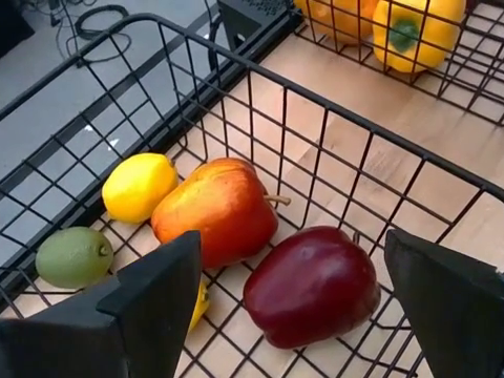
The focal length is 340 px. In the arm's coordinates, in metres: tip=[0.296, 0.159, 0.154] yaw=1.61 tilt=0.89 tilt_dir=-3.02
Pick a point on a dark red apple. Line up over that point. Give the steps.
Dark red apple: at (312, 290)
Spot straight below the gripper: (298, 314)
Offset right in the image ≈ 0.010 m
Offset up in the image ≈ 0.013 m
Image right, in the arm's axes = (cos(yaw), sin(yaw)) = (cos(1.61), sin(1.61)) = (-0.039, 0.999)
Image up, in the arm's axes = (-sin(yaw), cos(yaw)) = (-0.999, -0.039)
Move = offset right × image right + offset up × image up = 0.010 × (-0.039, 0.999) + 0.013 × (-0.999, -0.039) = (-0.013, 0.009) m
New position = tip + move = (0.296, 0.159) + (-0.013, 0.009) = (0.283, 0.168) m
Distance to move = √((-0.013)² + 0.009²) = 0.016 m
Lined up before moving (within 0.02 m)? 0.016 < 0.02, so yes
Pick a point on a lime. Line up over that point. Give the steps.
Lime: at (74, 257)
Spot straight below the gripper: (298, 314)
Offset right in the image ≈ -0.163 m
Offset up in the image ≈ 0.047 m
Image right, in the arm's axes = (cos(yaw), sin(yaw)) = (cos(1.61), sin(1.61)) = (-0.039, 0.999)
Image up, in the arm's axes = (-sin(yaw), cos(yaw)) = (-0.999, -0.039)
Move = offset right × image right + offset up × image up = -0.163 × (-0.039, 0.999) + 0.047 × (-0.999, -0.039) = (-0.041, -0.165) m
New position = tip + move = (0.296, 0.159) + (-0.041, -0.165) = (0.255, -0.006) m
Distance to move = √((-0.041)² + (-0.165)²) = 0.170 m
Lined up before moving (within 0.02 m)? 0.170 ≥ 0.02, so no
